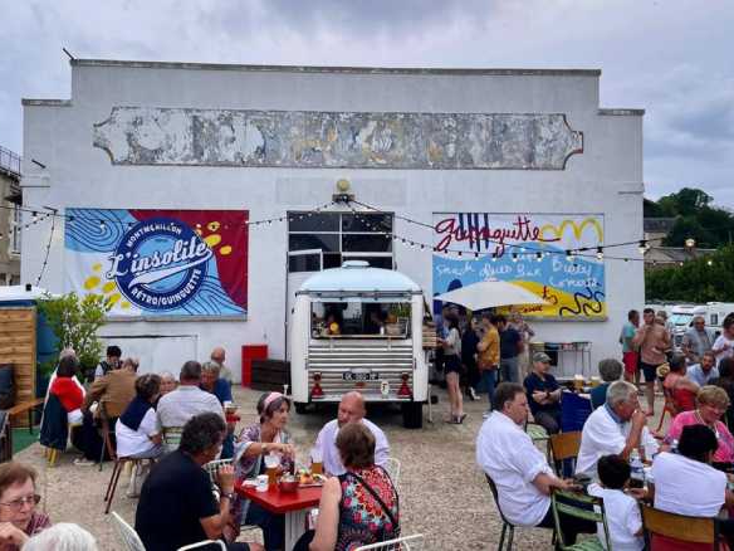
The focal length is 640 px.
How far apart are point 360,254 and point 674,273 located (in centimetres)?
3829

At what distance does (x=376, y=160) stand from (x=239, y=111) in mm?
3925

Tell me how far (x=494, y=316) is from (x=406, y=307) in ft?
14.1

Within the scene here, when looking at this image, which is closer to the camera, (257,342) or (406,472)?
(406,472)

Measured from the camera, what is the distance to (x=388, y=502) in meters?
3.68

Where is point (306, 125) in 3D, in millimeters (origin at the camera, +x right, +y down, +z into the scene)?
(-1659, -4075, 17194)

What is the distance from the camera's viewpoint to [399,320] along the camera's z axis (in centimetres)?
1090

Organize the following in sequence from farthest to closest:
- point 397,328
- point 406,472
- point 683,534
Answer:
point 397,328 > point 406,472 > point 683,534

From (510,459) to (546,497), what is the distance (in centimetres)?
36

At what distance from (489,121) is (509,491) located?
14367 millimetres

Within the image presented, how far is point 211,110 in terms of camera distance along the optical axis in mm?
16927

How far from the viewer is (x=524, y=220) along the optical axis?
57.6 feet

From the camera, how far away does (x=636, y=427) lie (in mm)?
5460

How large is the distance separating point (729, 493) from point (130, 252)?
48.6 ft

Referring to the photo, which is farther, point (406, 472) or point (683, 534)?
point (406, 472)

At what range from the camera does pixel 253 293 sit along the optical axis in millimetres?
16774

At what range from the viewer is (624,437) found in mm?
5424

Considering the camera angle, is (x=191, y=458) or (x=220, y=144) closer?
(x=191, y=458)

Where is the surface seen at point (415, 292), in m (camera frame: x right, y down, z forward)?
(0.82, 0.29, 10.91)

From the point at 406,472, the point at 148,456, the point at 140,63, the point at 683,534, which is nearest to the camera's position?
the point at 683,534

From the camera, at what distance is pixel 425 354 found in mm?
10756

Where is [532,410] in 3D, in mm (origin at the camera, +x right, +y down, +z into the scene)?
(2079, 1704, 8115)

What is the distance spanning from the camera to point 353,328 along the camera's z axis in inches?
433
